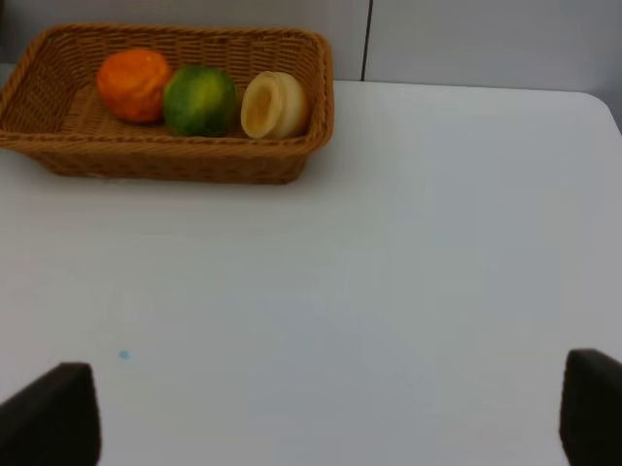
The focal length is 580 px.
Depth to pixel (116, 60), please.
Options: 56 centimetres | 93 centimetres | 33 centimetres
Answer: 56 centimetres
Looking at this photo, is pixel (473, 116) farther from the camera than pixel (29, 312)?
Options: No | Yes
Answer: Yes
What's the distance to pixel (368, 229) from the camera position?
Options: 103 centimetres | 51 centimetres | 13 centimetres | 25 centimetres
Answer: 51 centimetres
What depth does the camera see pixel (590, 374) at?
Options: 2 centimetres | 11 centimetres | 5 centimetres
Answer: 11 centimetres
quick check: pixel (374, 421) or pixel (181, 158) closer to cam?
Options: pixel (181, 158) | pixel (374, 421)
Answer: pixel (374, 421)
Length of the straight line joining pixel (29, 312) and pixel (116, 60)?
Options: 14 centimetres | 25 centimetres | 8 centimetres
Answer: 25 centimetres
